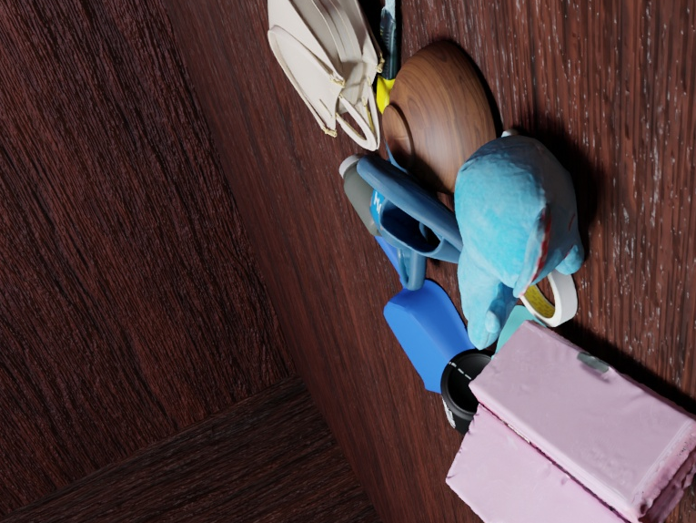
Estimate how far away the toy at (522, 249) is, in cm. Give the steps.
Edges: (468, 159), (495, 341)
Actual size ≈ 14.7 cm
Size in the image = sqrt((495 - 468)^2 + (341 - 159)^2) = 184 px
Focal length ≈ 830 px
Distance from the camera = focal length * actual size / size in the image = 830 * 14.7 / 184 = 66.3 cm
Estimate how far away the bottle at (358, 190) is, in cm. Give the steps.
Edges: (350, 155), (372, 235)
Actual size ≈ 10.7 cm
Size in the image = sqrt((372 - 350)^2 + (235 - 155)^2) = 83 px
Distance from the camera = focal length * actual size / size in the image = 830 * 10.7 / 83 = 107.0 cm
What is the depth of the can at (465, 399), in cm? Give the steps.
Edges: (480, 350), (458, 433)
Actual size ≈ 9.8 cm
Size in the image = sqrt((480 - 458)^2 + (433 - 350)^2) = 86 px
Distance from the camera = focal length * actual size / size in the image = 830 * 9.8 / 86 = 94.6 cm
